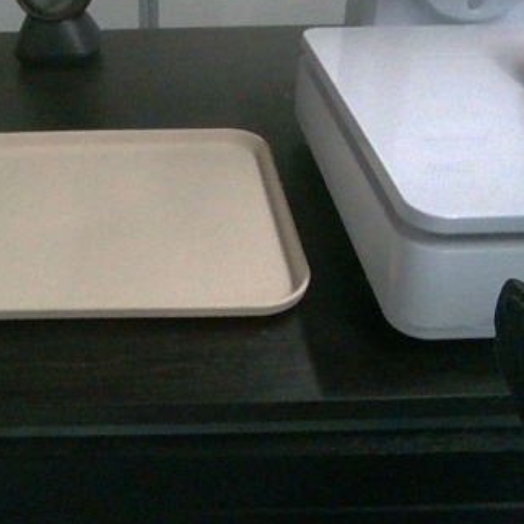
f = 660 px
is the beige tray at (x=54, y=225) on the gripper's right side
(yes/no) no
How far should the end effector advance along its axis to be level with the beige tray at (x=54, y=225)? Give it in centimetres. 30.6 cm
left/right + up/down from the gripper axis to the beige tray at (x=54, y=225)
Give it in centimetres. left by 8.5 cm, down by 19.6 cm
